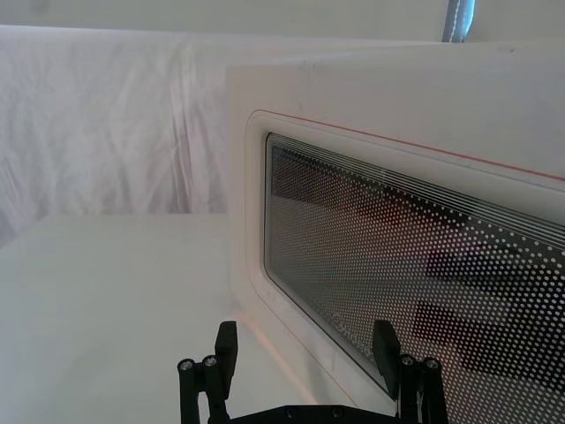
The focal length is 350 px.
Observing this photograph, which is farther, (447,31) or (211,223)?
(447,31)

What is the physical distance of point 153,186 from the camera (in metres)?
0.675

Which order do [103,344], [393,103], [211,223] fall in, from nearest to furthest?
1. [393,103]
2. [103,344]
3. [211,223]

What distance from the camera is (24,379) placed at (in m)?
0.293

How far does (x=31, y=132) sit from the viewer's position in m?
0.619

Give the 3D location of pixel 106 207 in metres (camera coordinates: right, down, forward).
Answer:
(-0.347, -0.011, 0.675)

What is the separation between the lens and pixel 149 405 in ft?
0.898

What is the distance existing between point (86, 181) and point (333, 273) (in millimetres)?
596

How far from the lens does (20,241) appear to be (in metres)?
0.513

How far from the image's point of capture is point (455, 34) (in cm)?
85.8

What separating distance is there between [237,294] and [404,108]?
0.271m

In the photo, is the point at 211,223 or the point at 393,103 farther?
the point at 211,223

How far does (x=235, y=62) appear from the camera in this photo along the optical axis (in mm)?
615

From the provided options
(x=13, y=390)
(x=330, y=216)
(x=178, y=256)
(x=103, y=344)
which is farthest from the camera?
(x=178, y=256)

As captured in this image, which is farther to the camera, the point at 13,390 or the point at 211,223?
the point at 211,223

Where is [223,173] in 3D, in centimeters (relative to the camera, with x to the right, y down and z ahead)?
(-11.9, -7.6, 67.9)

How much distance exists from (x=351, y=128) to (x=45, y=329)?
0.360m

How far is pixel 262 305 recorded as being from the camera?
0.321 m

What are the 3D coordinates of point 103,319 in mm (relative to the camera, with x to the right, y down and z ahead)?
(-191, 112, 365)

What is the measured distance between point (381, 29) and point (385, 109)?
0.809 metres

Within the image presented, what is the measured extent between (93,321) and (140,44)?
46.5cm

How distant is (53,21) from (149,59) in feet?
1.130

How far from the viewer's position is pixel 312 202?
0.237 m
